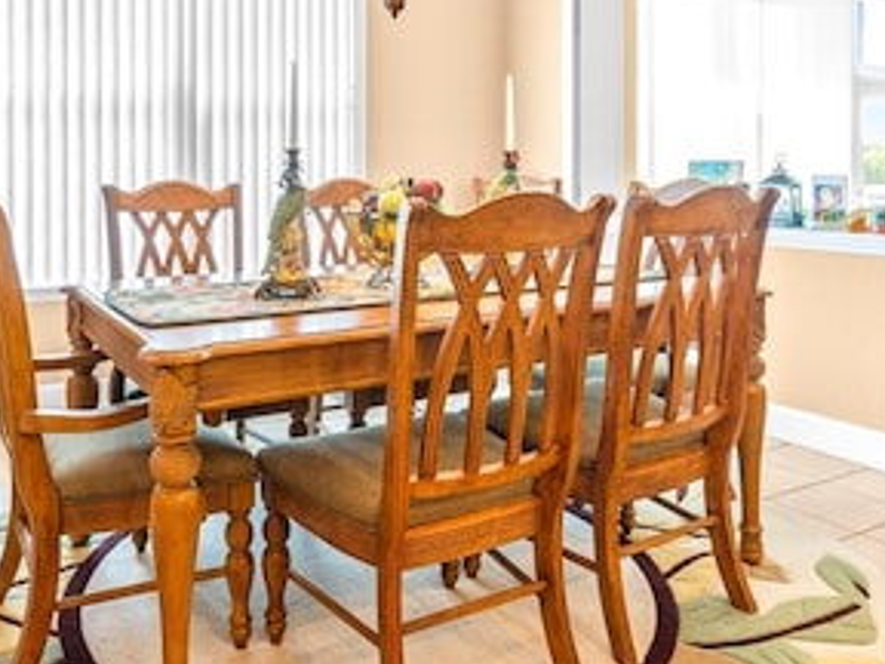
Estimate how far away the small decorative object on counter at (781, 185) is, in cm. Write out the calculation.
Opposite edges: (778, 153), (798, 227)
Actual size ~ 34.9 cm
Size in the image = sqrt((798 - 778)**2 + (227 - 153)**2) = 77 px
Focal length ~ 880 px
Distance from the camera = focal length * actual size / size in the image = 880 * 34.9 / 77 = 398.9 cm
